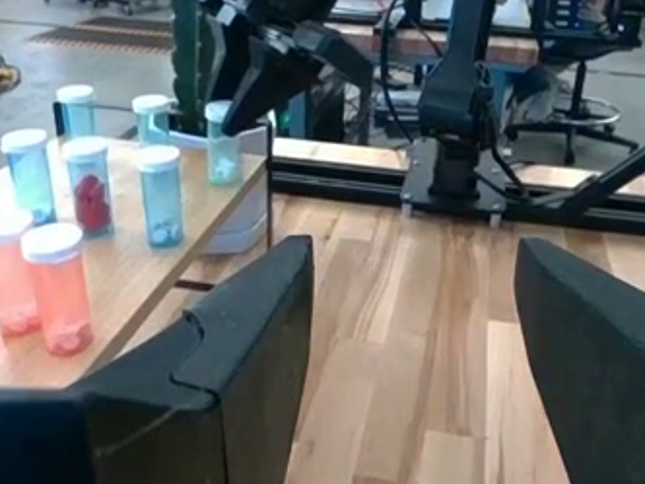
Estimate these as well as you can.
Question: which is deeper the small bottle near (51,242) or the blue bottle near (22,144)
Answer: the blue bottle

